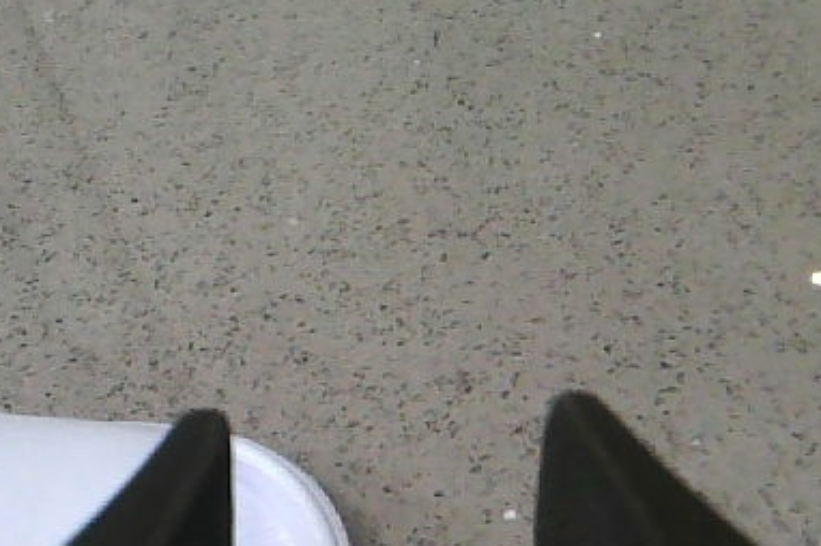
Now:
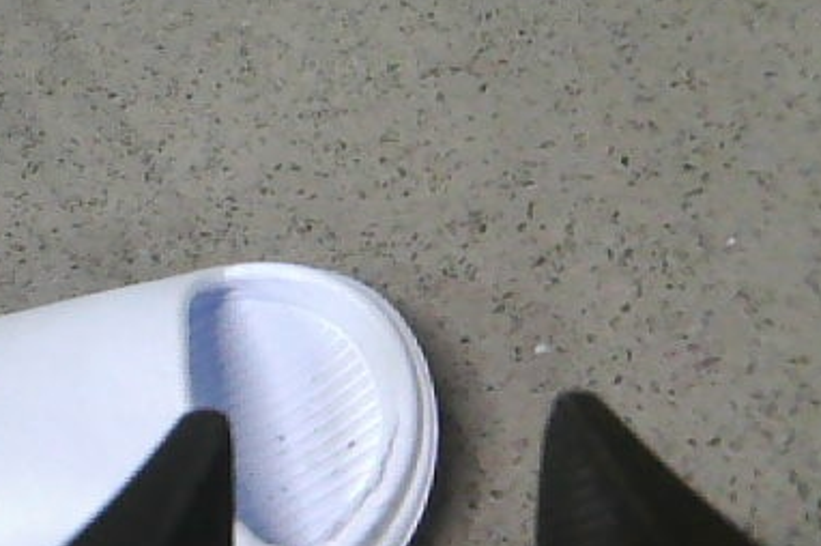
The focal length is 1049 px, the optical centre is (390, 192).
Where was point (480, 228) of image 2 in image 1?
[466, 389]
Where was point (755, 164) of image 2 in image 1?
[726, 373]
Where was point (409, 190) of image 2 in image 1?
[404, 341]
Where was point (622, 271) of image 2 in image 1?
hidden
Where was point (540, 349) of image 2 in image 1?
[509, 515]
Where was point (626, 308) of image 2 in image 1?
hidden
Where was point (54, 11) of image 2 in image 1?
[90, 111]
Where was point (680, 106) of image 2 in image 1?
[663, 306]
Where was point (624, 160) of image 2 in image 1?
[607, 347]
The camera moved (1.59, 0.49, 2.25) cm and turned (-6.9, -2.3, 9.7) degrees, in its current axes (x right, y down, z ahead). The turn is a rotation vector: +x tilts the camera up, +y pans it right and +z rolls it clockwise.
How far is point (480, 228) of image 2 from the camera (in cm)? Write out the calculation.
In image 1: (466, 389)
Lens distortion: small
Corrected for the turn = (466, 389) rotated by (6.9, 2.3, -9.7) degrees = (528, 243)
Disparity in x = 528 - 480 = 48 px
Pixels from centre = 528 - 390 = 138 px
Depth = (focal length * move right - pixels from centre * move ahead) / disparity = (1049 * 1.59 - 138 * 2.25) / 48 = (1667.91 - 310.5) / 48 = 1357.41 / 48 = 28.3 cm
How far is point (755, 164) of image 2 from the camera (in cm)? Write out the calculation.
In image 1: (726, 373)
Lens distortion: small
Corrected for the turn = (726, 373) rotated by (6.9, 2.3, -9.7) degrees = (785, 184)
Disparity in x = 785 - 755 = 30 px
Pixels from centre = 785 - 390 = 395 px
Depth = (focal length * move right - pixels from centre * move ahead) / disparity = (1049 * 1.59 - 395 * 2.25) / 30 = (1667.91 - 888.75) / 30 = 779.16 / 30 = 26.0 cm
